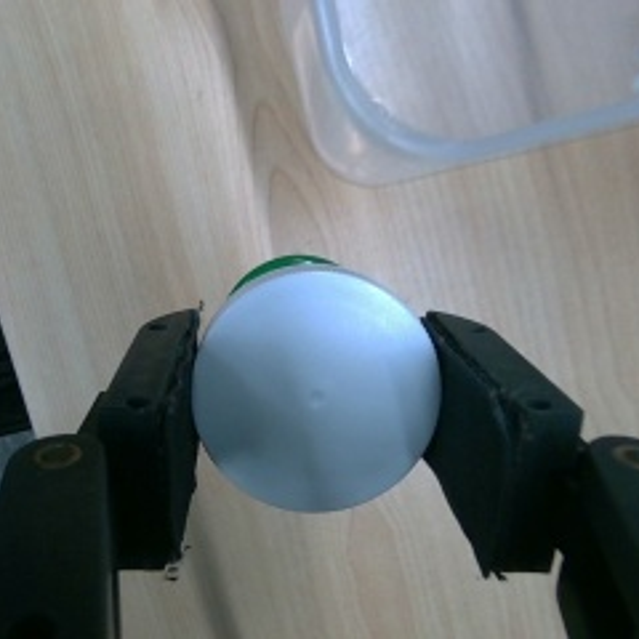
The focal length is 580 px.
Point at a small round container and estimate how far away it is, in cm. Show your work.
Location: (318, 379)
Edges: (205, 335), (427, 446)
Size in pixels = √((427 - 205)² + (446 - 335)²) = 248 px
Real size ≈ 3.9 cm
Depth = focal length × real size / size in pixels = 580 × 3.9 / 248 = 9.1 cm
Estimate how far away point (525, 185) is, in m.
0.252
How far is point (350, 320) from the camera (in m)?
0.088
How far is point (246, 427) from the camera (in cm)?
9.0
